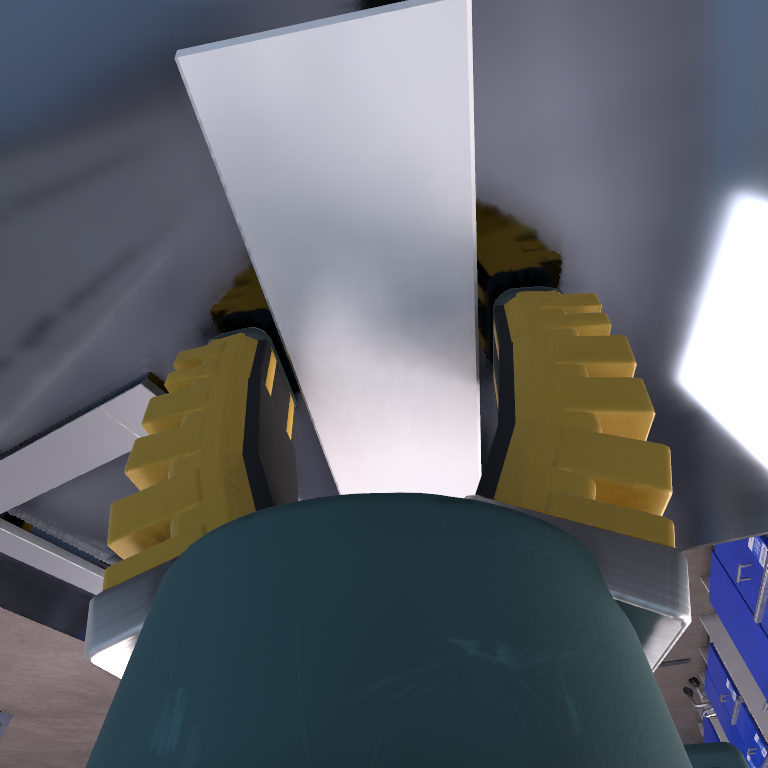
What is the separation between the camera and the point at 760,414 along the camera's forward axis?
144 millimetres

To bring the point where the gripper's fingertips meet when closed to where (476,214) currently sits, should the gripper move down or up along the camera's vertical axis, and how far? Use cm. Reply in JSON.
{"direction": "up", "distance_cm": 3.8}

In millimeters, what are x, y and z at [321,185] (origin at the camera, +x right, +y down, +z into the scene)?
(-13, -43, 90)

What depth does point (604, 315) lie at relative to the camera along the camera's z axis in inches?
3.71

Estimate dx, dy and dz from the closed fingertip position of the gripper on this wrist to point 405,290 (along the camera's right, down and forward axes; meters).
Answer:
(0.005, -0.021, -0.013)

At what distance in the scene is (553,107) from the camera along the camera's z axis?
8.8 cm

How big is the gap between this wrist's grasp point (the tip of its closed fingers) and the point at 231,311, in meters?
0.047

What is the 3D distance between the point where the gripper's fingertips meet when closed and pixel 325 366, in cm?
1.8

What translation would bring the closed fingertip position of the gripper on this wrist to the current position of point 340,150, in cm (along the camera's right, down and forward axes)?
(-0.9, -4.5, -3.3)

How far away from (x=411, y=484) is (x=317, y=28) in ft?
0.431

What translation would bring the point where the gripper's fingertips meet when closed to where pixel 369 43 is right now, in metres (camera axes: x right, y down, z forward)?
(-0.003, -0.058, -0.043)

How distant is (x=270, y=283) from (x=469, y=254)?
49 mm

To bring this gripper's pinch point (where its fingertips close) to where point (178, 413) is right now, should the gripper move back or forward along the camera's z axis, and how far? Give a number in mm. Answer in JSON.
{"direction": "back", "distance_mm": 27}

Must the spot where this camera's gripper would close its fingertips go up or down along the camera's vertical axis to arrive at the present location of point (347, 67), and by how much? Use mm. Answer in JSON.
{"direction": "up", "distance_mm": 55}

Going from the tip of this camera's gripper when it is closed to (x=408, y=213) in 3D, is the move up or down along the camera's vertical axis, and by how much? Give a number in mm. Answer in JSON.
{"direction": "up", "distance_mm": 35}

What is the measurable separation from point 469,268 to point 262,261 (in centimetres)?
5.0

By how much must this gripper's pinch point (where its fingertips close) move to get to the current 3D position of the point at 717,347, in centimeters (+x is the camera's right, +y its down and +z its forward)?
(10.0, -0.8, 0.8)

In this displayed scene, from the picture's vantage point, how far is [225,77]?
0.256 ft

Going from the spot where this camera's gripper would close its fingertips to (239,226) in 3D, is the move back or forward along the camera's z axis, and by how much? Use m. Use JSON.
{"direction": "back", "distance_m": 0.022}

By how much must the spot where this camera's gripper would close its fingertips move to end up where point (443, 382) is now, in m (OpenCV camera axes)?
(0.017, 0.002, 0.007)
